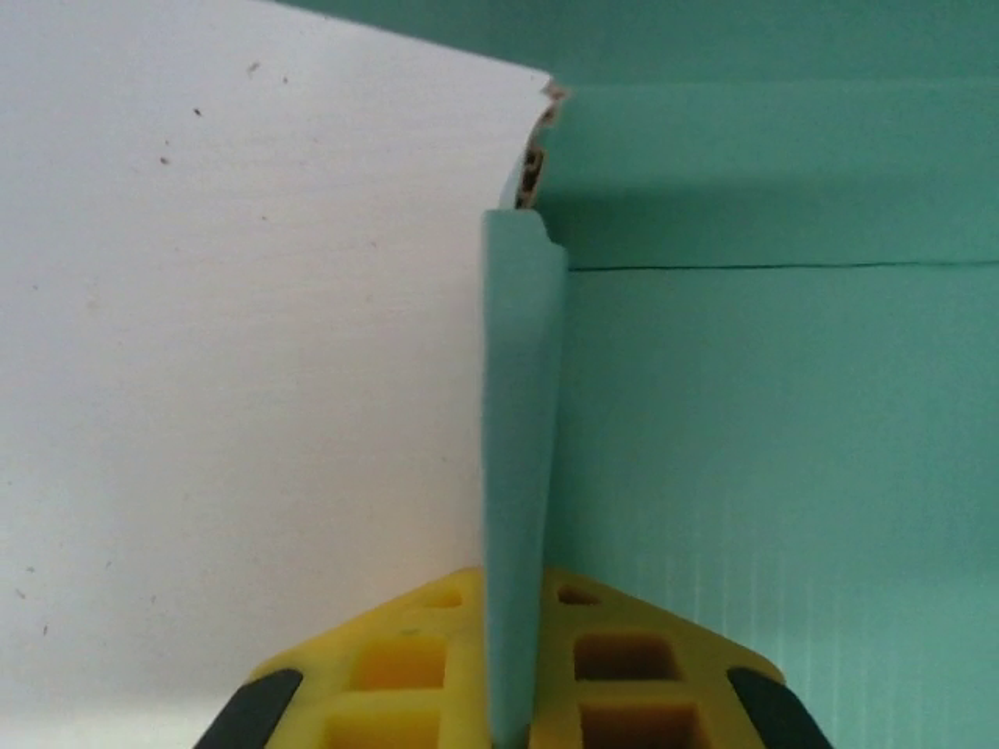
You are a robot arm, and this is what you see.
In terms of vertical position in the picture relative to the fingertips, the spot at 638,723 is further down.
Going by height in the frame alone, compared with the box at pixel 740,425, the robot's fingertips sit lower.
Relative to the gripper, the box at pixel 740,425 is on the right.
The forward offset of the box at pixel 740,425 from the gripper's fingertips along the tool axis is 0.009 metres.
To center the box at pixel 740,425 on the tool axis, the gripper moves 0.034 metres right and 0.026 metres up.
